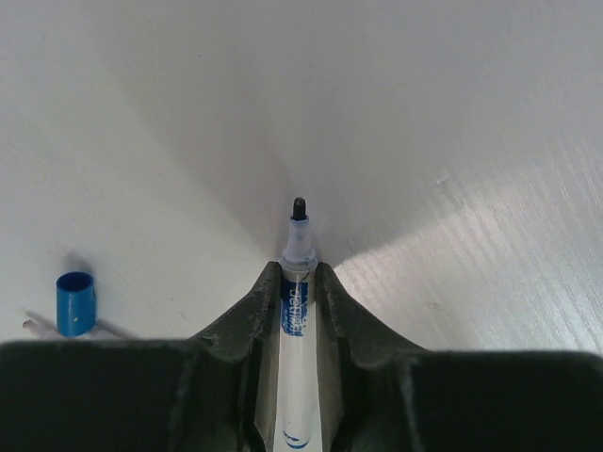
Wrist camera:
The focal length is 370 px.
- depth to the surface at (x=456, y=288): 14.8cm.
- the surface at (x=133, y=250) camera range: 16.5cm.
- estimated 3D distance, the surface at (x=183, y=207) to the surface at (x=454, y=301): 11.8cm.
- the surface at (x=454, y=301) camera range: 15.1cm.
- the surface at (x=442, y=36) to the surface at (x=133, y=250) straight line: 14.8cm.
